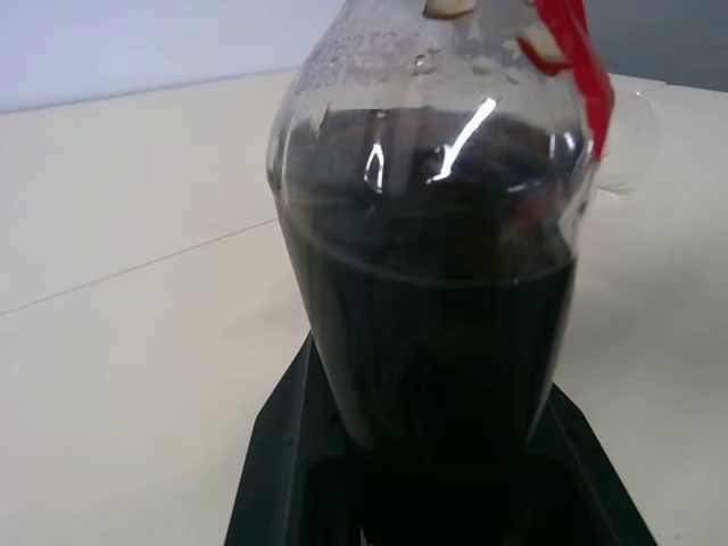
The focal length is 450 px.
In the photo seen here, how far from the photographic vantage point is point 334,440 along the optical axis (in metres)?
0.061

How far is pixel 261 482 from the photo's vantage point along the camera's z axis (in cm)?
5.7

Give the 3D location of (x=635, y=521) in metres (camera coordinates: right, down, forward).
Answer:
(0.036, 0.033, 0.058)

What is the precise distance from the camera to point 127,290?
0.736 feet

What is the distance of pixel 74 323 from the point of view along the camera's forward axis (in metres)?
0.205

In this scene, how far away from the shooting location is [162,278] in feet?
0.765

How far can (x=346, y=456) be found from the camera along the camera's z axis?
6.0 cm

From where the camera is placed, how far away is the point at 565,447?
0.065 m

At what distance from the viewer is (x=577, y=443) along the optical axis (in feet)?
0.218

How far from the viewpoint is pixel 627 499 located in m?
0.060
